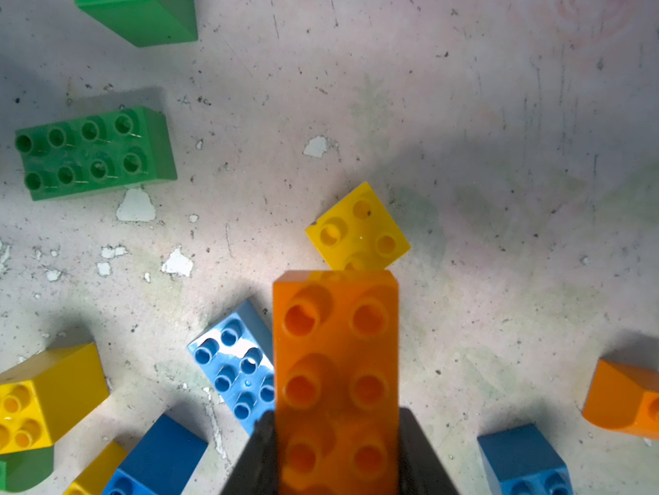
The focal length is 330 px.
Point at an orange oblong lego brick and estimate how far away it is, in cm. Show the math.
Position in the image: (336, 311)
Opposite edges: (276, 394), (398, 394)
Apparent size = 398 − 276 = 122 px
Actual size ≈ 2.9 cm
Depth = focal length × actual size ÷ apparent size = 330 × 2.9 ÷ 122 = 7.8 cm
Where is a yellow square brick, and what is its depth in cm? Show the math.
Position in the image: (355, 235)
Opposite edges: (325, 260), (389, 214)
Apparent size = √((389 − 325)² + (260 − 214)²) = 79 px
Actual size ≈ 3.1 cm
Depth = focal length × actual size ÷ apparent size = 330 × 3.1 ÷ 79 = 12.9 cm
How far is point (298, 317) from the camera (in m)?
0.078
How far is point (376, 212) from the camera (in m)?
0.132
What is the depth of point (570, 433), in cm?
18.0
